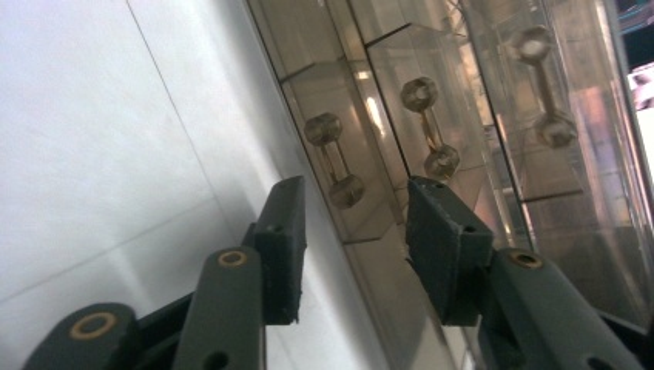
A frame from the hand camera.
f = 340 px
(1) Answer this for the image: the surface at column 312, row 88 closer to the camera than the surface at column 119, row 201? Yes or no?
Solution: No
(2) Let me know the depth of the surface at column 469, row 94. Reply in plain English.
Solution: Looks like 9.1 centimetres.
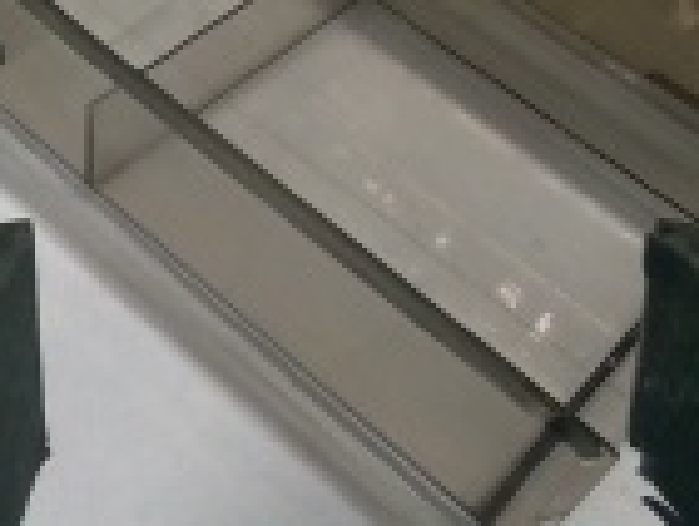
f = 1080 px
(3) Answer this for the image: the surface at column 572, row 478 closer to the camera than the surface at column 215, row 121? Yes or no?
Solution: Yes
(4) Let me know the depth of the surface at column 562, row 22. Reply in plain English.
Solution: Looks like 20.0 centimetres.
